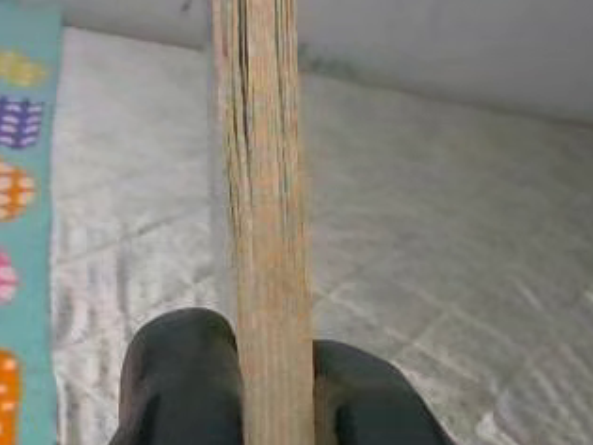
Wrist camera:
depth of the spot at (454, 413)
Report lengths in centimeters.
65.3 cm
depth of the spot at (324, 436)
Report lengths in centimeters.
7.3 cm
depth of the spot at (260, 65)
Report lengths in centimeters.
9.4 cm
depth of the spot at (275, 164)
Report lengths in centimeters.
8.9 cm
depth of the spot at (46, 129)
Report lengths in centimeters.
89.0 cm
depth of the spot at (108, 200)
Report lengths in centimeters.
79.4 cm
